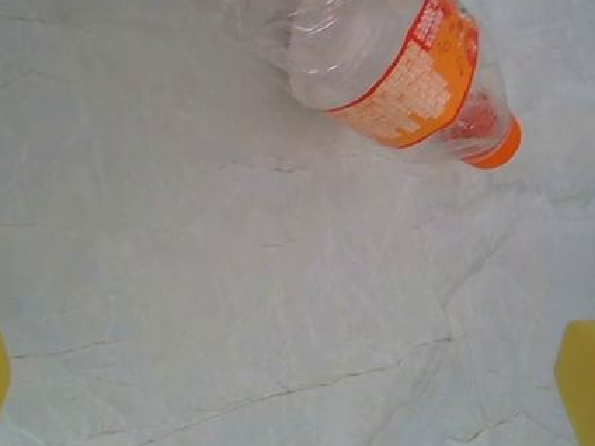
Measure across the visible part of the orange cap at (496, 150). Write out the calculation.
Physical size ≈ 2.4 cm
Edges: (477, 167), (519, 131)
Size in pixels = √((519 − 477)² + (167 − 131)²) = 55 px
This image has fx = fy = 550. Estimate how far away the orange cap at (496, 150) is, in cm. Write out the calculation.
Depth = focal length × physical size / size in pixels = 550 × 2.4 / 55 = 24.0 cm
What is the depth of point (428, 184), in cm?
25.2
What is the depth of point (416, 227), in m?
0.245
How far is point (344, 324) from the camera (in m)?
0.216
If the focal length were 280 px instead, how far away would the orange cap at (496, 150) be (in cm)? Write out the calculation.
Depth = focal length × physical size / size in pixels = 280 × 2.4 / 55 = 12.2 cm
